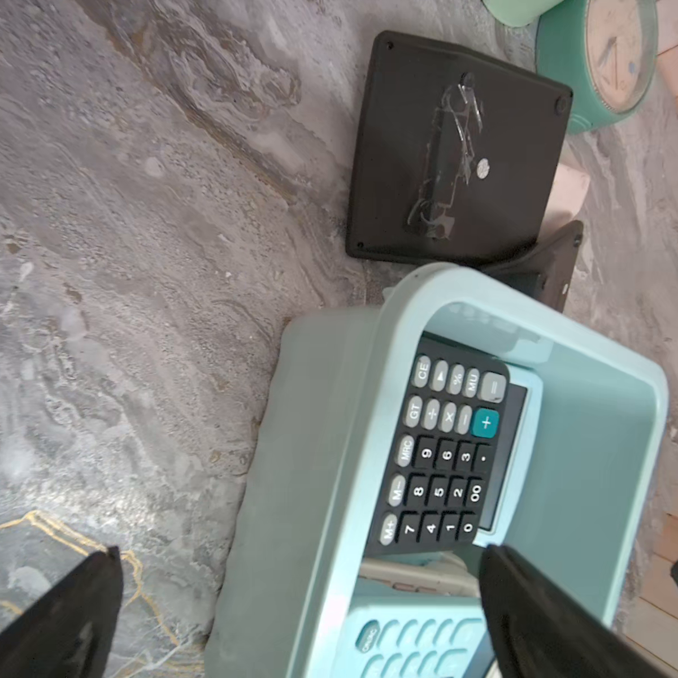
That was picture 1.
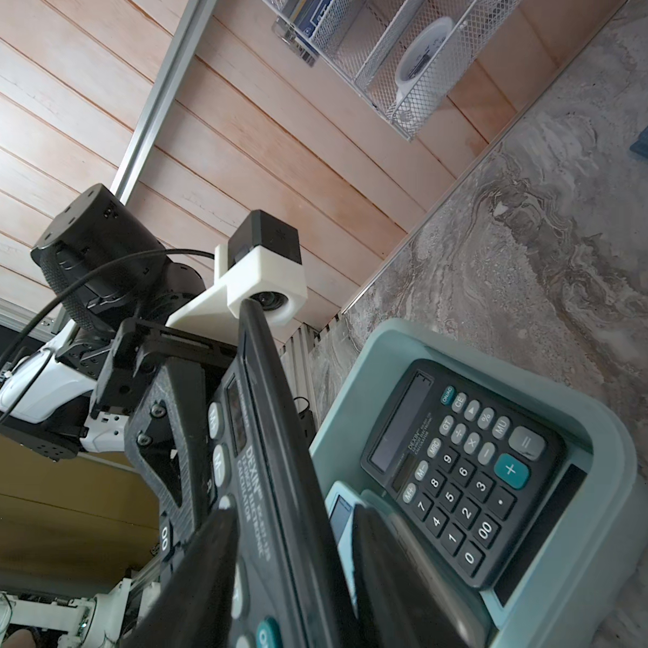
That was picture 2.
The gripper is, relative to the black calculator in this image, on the left.
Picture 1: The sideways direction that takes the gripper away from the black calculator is left.
